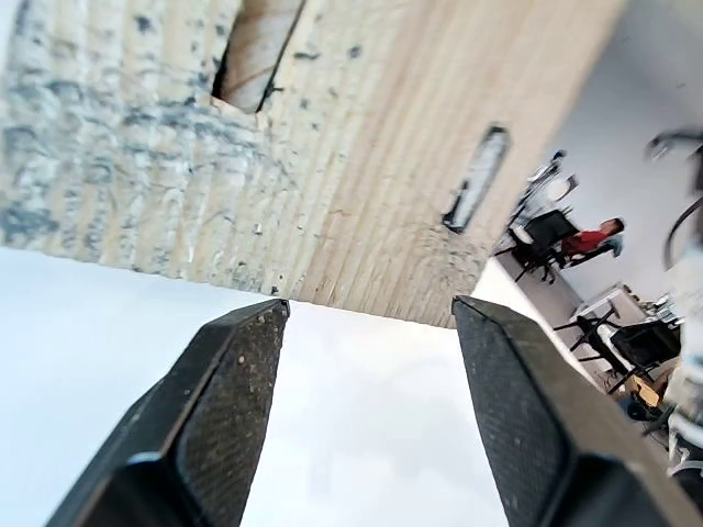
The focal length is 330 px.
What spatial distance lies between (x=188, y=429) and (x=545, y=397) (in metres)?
0.06

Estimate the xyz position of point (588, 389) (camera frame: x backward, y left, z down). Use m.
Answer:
(-0.056, -0.038, 0.018)

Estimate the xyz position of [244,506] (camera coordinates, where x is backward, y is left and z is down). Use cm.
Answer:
(-7.1, 2.5, 4.7)

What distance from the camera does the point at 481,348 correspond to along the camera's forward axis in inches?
3.10

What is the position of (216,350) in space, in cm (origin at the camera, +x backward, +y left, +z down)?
(-6.4, 2.8, 1.3)

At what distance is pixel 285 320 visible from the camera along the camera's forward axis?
9.8cm

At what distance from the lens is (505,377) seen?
67 mm

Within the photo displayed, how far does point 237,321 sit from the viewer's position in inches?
2.88

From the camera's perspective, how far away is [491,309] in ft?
0.27

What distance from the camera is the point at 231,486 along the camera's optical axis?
0.07 meters

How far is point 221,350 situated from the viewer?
0.211 feet

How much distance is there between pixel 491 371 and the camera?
7.4 centimetres

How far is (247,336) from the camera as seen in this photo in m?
0.07
